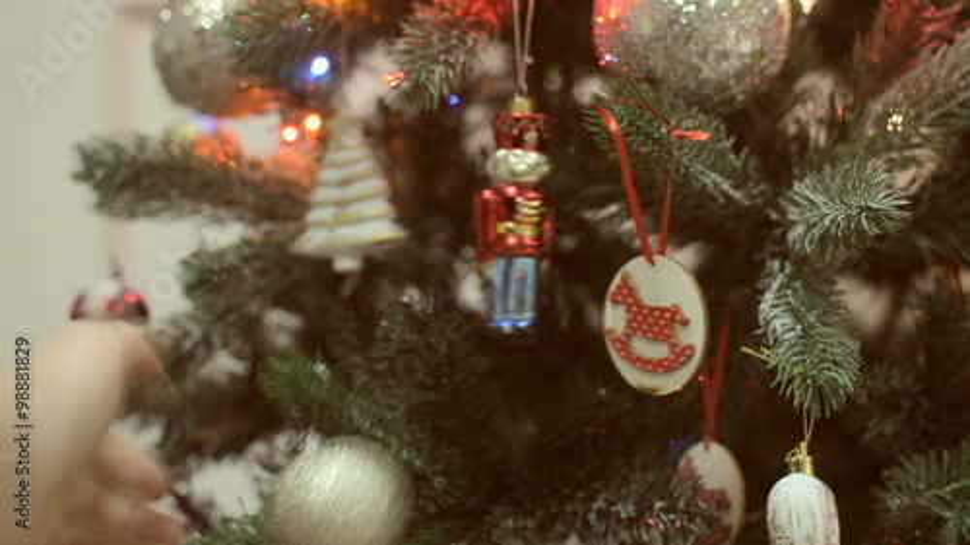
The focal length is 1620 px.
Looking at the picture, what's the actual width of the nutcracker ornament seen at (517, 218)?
3.9 cm
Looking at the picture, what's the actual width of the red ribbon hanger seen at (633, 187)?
4.3 cm
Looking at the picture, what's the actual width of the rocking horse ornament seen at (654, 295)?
4.1 cm
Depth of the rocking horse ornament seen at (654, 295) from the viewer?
74.6 cm
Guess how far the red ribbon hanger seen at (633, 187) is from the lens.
74.6 cm
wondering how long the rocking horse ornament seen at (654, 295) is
13.1 cm
